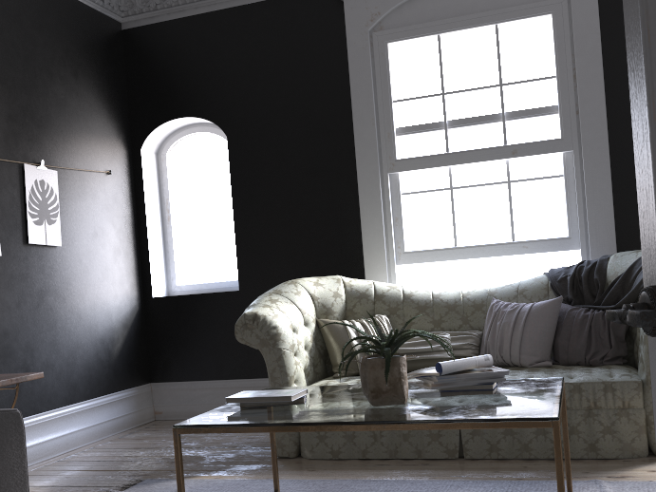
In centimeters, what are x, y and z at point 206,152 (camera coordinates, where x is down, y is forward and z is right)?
(-84, 759, -110)

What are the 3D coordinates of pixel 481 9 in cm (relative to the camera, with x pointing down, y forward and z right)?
(-177, 652, 114)

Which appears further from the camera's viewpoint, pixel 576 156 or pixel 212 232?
pixel 212 232

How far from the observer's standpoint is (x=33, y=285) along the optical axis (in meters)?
5.84

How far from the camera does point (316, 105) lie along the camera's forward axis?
696cm

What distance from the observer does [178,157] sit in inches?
302

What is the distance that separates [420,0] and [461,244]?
190 centimetres

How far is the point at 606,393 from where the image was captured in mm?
4704

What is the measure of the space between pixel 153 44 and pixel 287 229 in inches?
80.6

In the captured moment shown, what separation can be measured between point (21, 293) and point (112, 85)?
2290 mm

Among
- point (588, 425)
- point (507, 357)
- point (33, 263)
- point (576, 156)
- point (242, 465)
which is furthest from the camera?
point (576, 156)

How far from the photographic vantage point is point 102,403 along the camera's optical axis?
6504 millimetres

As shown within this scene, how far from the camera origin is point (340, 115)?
6.90m

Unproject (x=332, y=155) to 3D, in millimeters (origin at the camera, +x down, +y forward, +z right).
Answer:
(-732, 6906, 35)

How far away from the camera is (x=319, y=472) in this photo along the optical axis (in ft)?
15.6

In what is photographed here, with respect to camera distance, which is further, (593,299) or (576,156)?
(576,156)

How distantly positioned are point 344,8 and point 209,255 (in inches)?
95.3

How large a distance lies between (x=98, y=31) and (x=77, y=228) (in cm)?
177

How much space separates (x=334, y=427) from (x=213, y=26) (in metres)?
4.97

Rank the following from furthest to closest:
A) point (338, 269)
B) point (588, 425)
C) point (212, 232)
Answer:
point (212, 232) > point (338, 269) > point (588, 425)

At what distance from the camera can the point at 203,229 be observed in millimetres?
7583

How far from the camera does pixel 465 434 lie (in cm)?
490
